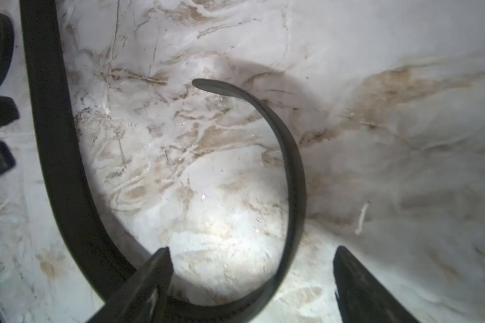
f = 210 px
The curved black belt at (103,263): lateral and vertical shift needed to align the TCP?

Left: 0.133 m / down: 0.088 m

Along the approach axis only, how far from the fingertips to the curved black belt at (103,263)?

~0.057 m

